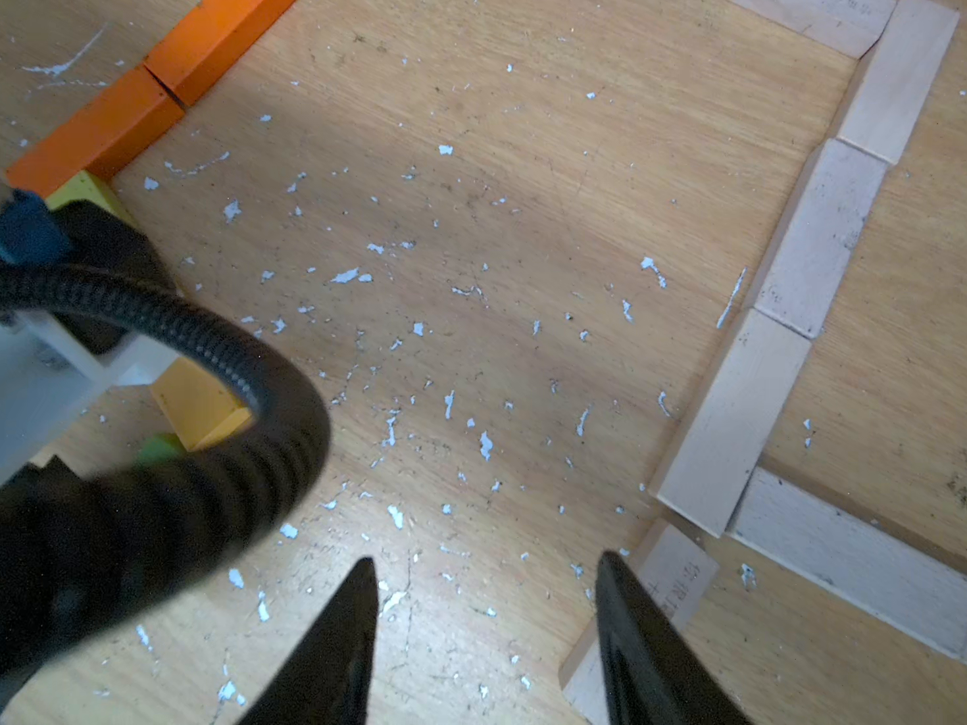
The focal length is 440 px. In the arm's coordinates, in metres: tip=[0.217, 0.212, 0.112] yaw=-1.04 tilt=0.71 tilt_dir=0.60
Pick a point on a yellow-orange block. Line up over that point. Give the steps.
Yellow-orange block: at (216, 32)
Going straight down, the gripper lands at: (487, 511)
Error right in the image ≈ -0.150 m
Error up in the image ≈ 0.229 m
Image right, in the arm's axes = (cos(yaw), sin(yaw)) = (cos(-1.04), sin(-1.04)) = (0.506, -0.862)
Image up, in the arm's axes = (-sin(yaw), cos(yaw)) = (0.862, 0.506)
Move = error right × image right + error up × image up = -0.150 × (0.506, -0.862) + 0.229 × (0.862, 0.506) = (0.121, 0.245) m
Target = tip + move = (0.217, 0.212) + (0.121, 0.245) = (0.338, 0.457) m
Length of the move = √(0.121² + 0.245²) = 0.273 m
Lined up already (within 0.02 m)? 0.273 ≥ 0.02, so no
